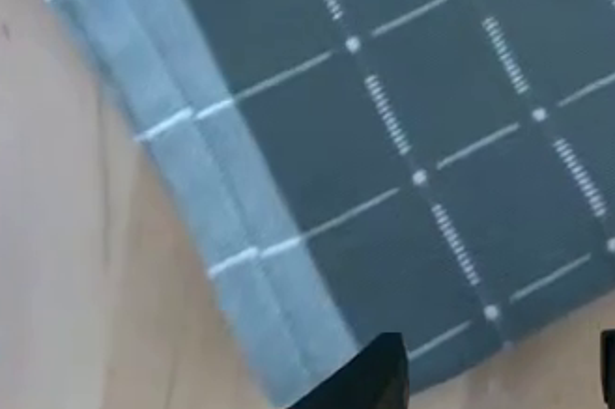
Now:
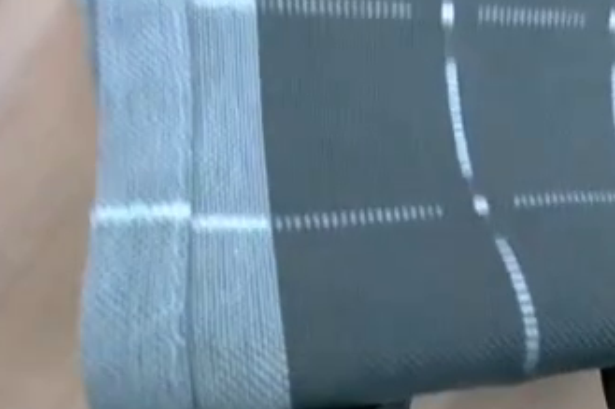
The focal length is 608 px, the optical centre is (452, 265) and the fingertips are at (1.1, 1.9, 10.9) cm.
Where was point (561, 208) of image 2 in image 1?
[473, 154]
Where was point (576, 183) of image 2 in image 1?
[482, 129]
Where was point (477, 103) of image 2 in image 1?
[396, 90]
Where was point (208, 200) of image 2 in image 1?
[263, 237]
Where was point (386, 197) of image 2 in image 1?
[361, 193]
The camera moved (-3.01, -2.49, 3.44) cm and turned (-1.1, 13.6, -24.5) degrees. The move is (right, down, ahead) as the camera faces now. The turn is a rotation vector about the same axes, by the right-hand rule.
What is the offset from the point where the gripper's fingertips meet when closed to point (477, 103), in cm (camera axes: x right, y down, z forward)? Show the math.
Same point in image 1: (396, 90)
Lens distortion: small
Corrected for the turn = (396, 90) rotated by (1.1, -13.6, 24.5) degrees = (334, 32)
Parallax in x = 334 − 477 = -143 px
Pixels from centre = 334 − 452 = -118 px
Depth = (focal length × move right − pixels from centre × move ahead) ÷ parallax = (608 × (-3.01) − (-118) × 3.44) ÷ (-143) = (-1830.08 − (-405.92)) ÷ (-143) = -1424.16 ÷ (-143) = 10.0 cm
Right of the camera = (x − centre x) × depth ÷ focal length = (477 − 452) × 10.0 ÷ 608 = 0.4 cm
Down from the camera = (y − centre y) × depth ÷ focal length = (103 − 265) × 10.0 ÷ 608 = -2.7 cm
From the fingertips = (right, down, depth) − fingertips = (0.4, -2.7, 10.0) − (1.1, 1.9, 10.9) = (-0.7, -4.6, -0.9) cm
Would the fingertips close on that exact spot? no
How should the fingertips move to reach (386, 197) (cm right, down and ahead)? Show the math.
Same point in image 1: (361, 193)
Lens distortion: small
Corrected for the turn = (361, 193) rotated by (1.1, -13.6, 24.5) degrees = (254, 112)
Parallax in x = 254 − 386 = -132 px
Pixels from centre = 254 − 452 = -198 px
Depth = (focal length × move right − pixels from centre × move ahead) ÷ parallax = (608 × (-3.01) − (-198) × 3.44) ÷ (-132) = (-1830.08 − (-681.12)) ÷ (-132) = -1148.96 ÷ (-132) = 8.7 cm
Right of the camera = (x − centre x) × depth ÷ focal length = (386 − 452) × 8.7 ÷ 608 = -0.9 cm
Down from the camera = (y − centre y) × depth ÷ focal length = (197 − 265) × 8.7 ÷ 608 = -1.0 cm
From the fingertips = (right, down, depth) − fingertips = (-0.9, -1.0, 8.7) − (1.1, 1.9, 10.9) = (-2.0, -2.9, -2.2) cm
Would the fingertips close on that exact spot? no
